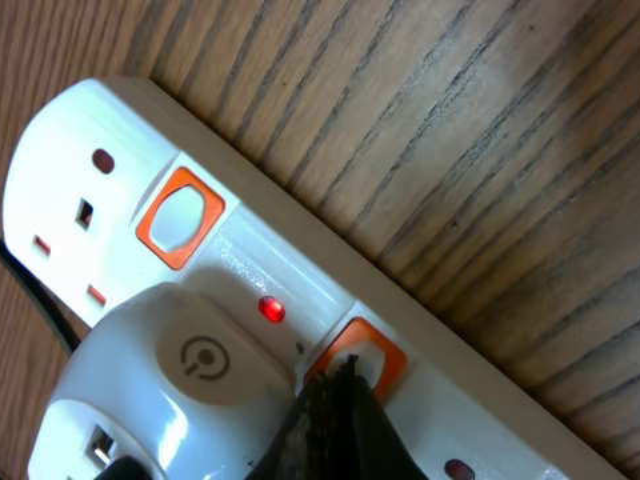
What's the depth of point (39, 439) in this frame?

Approx. 0.092 m.

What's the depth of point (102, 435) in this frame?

Approx. 0.082 m.

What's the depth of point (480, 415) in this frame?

Approx. 0.091 m.

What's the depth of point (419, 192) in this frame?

Approx. 0.102 m.

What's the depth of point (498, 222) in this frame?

Approx. 0.096 m.

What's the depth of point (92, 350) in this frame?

Approx. 0.083 m.

